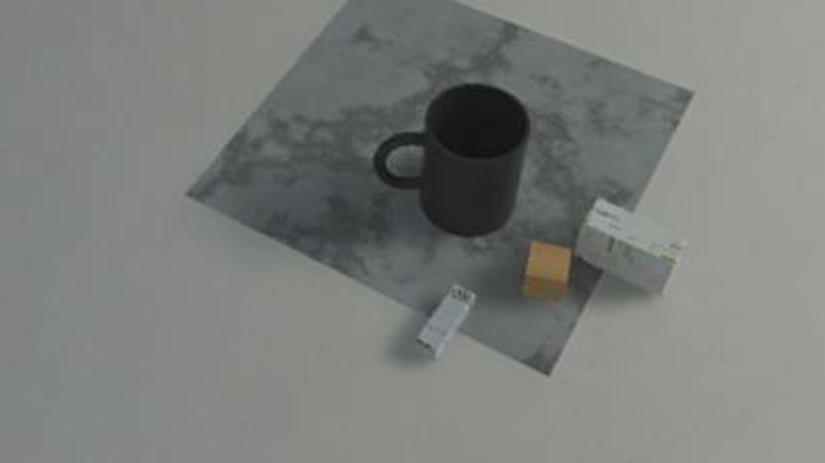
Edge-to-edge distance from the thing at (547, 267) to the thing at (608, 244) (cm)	1.4 cm
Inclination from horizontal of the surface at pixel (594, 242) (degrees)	89°
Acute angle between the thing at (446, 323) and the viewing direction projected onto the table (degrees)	28°
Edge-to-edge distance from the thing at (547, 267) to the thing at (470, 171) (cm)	3.4 cm
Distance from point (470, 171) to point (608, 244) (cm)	11.5 cm
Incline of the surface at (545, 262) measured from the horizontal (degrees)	0°
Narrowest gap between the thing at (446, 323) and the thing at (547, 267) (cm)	3.6 cm
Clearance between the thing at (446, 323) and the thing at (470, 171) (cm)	5.1 cm
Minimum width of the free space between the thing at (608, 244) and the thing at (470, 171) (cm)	5.5 cm
